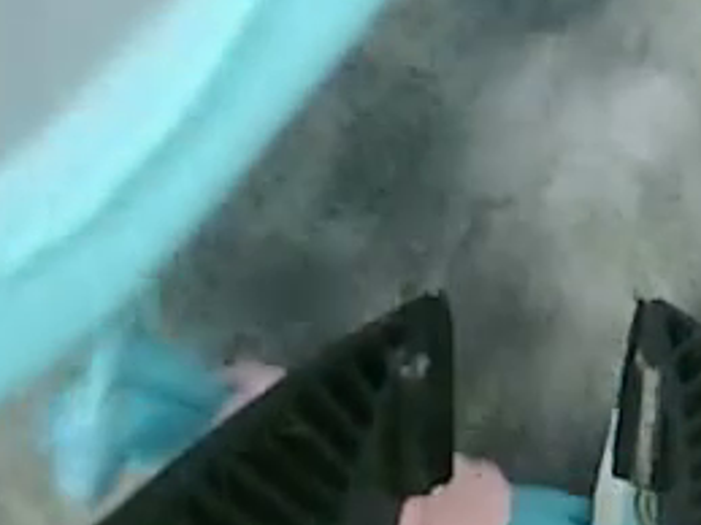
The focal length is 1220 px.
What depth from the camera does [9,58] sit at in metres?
0.126

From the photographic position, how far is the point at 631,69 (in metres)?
0.139

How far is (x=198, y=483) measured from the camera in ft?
0.337

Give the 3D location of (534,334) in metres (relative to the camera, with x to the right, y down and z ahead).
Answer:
(0.021, 0.008, 0.137)

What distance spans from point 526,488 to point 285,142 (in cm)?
4.6

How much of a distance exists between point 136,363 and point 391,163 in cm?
3.4

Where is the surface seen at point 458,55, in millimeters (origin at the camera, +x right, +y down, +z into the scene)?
(12, -24, 138)

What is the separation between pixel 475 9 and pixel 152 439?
0.190 feet

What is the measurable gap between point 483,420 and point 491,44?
4.3 centimetres

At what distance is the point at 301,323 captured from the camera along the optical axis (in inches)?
5.33

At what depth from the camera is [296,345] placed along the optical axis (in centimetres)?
13.5

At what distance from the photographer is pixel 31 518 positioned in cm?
13.3

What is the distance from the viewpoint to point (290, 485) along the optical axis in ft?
0.343

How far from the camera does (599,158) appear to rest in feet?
0.455

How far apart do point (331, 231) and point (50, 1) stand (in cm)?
3.7

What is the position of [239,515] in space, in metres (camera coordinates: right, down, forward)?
(-0.008, 0.020, 0.101)

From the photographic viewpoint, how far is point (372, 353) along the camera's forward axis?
0.389 ft

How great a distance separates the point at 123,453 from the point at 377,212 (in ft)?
0.116
